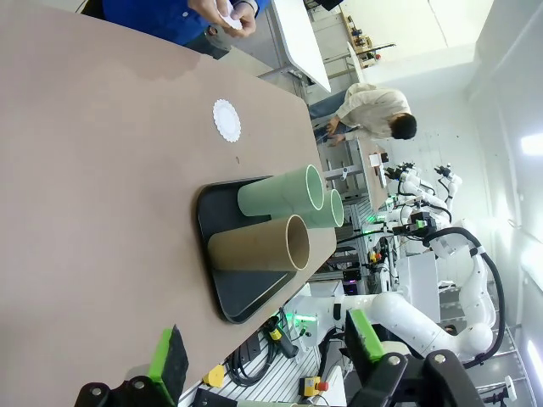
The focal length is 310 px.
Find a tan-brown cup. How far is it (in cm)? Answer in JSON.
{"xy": [274, 245], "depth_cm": 44.0}
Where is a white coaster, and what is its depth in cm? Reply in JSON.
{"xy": [225, 114], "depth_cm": 63.3}
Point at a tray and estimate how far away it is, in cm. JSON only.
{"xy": [242, 292], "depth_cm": 58.3}
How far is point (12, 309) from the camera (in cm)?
22.3
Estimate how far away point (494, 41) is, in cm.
252.3
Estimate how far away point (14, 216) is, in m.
0.25
